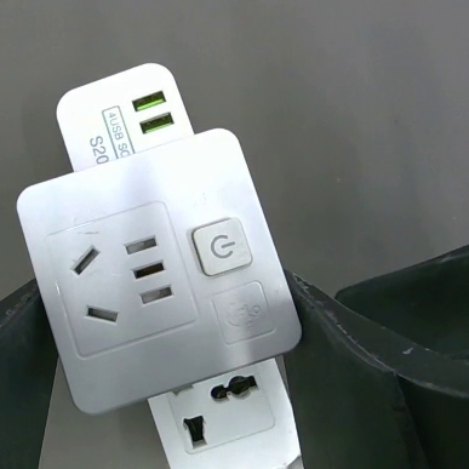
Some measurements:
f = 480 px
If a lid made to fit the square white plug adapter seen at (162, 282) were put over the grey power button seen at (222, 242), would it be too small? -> no
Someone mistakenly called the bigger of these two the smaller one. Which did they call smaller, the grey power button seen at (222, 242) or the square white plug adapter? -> the square white plug adapter
